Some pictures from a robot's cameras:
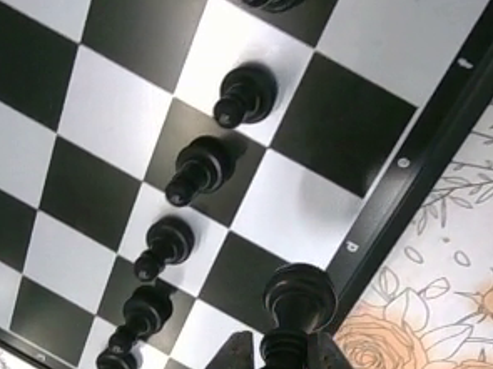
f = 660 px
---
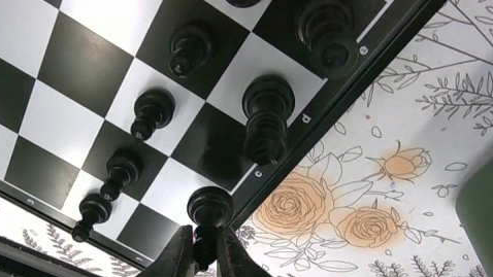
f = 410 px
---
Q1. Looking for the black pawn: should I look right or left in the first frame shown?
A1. left

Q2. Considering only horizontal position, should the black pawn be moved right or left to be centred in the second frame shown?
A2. right

